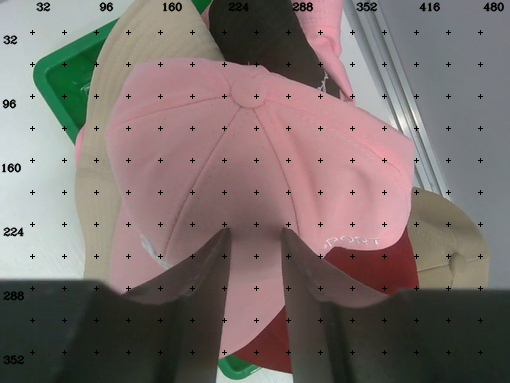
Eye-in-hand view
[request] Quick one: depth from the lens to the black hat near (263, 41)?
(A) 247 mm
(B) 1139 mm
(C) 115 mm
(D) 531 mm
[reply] (A)
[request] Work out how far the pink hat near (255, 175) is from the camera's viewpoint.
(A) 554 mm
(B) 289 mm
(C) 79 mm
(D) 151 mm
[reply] (D)
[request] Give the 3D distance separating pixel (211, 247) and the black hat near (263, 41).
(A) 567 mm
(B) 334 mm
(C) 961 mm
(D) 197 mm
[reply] (D)
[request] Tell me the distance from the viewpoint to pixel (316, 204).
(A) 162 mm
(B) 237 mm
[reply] (A)
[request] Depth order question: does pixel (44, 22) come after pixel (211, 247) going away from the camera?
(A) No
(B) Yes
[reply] (B)
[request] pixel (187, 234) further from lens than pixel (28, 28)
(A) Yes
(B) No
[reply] (B)
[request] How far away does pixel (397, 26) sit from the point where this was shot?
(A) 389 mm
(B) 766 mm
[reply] (A)
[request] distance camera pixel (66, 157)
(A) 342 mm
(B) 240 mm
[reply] (A)
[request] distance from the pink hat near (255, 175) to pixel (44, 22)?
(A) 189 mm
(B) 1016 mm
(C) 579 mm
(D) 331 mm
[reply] (D)
